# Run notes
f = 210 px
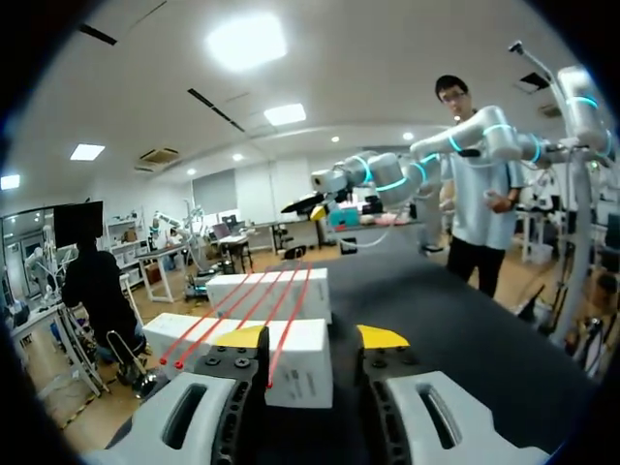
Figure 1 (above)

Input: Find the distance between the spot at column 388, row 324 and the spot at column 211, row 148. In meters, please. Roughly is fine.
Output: 4.5 m
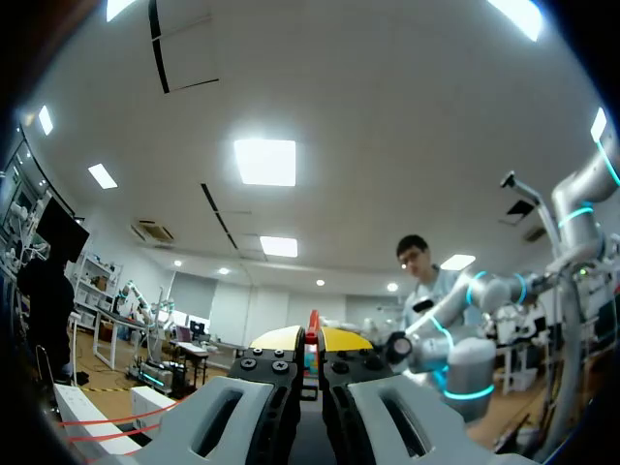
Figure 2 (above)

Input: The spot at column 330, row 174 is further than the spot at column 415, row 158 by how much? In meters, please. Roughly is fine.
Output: 0.3 m
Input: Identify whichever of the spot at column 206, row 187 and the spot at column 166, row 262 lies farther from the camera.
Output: the spot at column 166, row 262
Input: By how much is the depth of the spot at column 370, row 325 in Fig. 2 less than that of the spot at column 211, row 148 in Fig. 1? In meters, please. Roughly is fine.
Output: 1.6 m
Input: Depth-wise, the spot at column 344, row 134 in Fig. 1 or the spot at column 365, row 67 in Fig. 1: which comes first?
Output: the spot at column 365, row 67 in Fig. 1
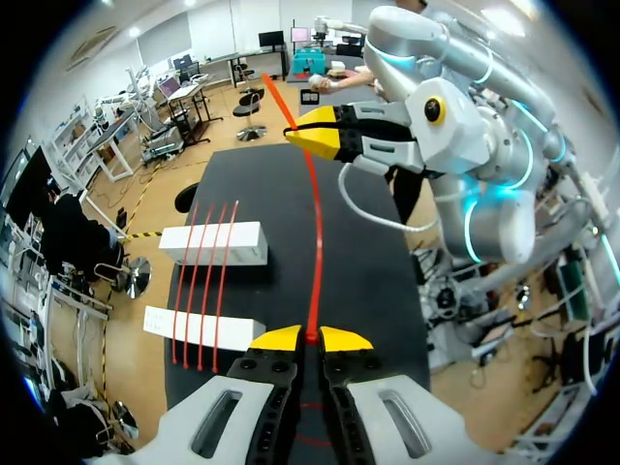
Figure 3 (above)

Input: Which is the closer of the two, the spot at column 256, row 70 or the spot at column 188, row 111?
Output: the spot at column 188, row 111
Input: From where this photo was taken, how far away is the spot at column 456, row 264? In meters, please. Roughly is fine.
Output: 1.0 m
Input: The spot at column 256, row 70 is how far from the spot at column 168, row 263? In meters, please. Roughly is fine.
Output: 4.4 m
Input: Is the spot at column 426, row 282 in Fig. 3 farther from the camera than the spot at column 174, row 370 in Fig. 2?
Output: no
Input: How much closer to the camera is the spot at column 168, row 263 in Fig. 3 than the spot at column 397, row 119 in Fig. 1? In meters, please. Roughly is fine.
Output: 2.1 m
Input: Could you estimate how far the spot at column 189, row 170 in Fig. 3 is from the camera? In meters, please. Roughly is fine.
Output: 1.9 m
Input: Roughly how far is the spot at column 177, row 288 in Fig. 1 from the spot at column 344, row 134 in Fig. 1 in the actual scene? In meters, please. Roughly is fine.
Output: 4.5 m
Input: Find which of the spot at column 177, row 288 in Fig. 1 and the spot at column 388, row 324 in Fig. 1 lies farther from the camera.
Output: the spot at column 177, row 288 in Fig. 1
